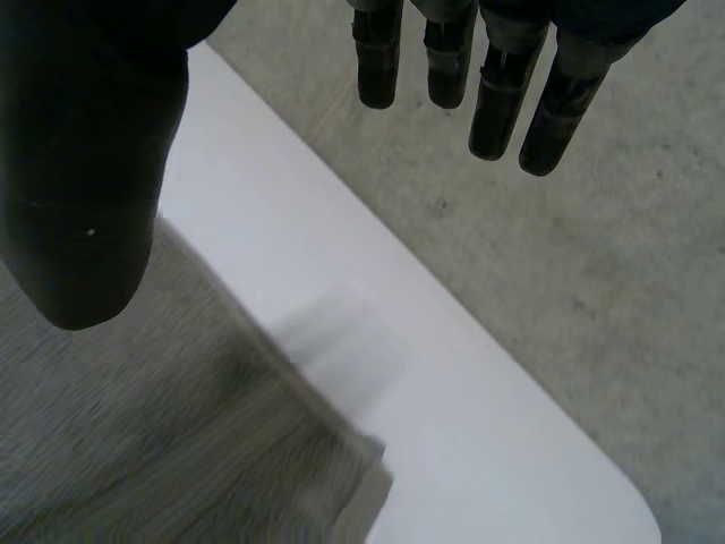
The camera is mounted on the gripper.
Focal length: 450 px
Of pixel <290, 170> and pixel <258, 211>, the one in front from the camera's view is pixel <258, 211>.
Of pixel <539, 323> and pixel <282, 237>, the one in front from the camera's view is pixel <282, 237>.
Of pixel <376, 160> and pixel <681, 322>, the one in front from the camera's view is pixel <681, 322>.
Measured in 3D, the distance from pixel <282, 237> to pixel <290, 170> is 122 millimeters.
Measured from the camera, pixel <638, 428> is 521 millimeters away.
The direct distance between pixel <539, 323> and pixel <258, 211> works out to 361 millimeters.
